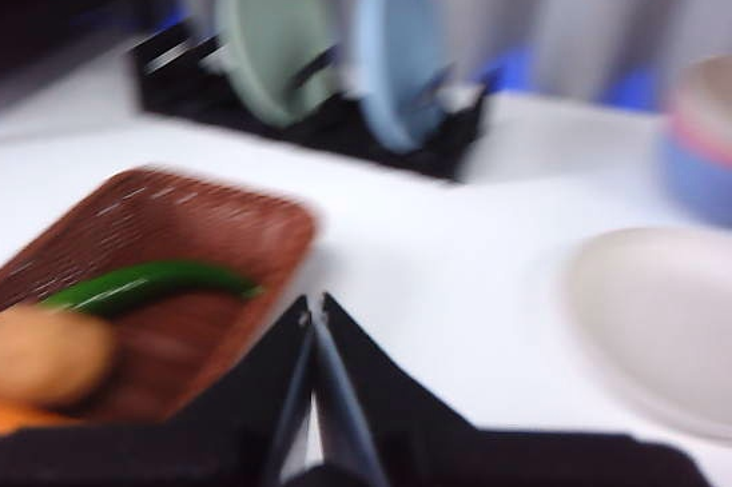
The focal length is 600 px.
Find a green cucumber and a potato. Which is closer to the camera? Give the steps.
Green cucumber: pixel (151, 282), depth ≈ 44.7 cm
Potato: pixel (32, 351), depth ≈ 35.3 cm
Depths: 35.3 < 44.7
Answer: potato
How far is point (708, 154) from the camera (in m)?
0.505
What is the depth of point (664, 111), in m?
0.740
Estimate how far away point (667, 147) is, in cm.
54.9
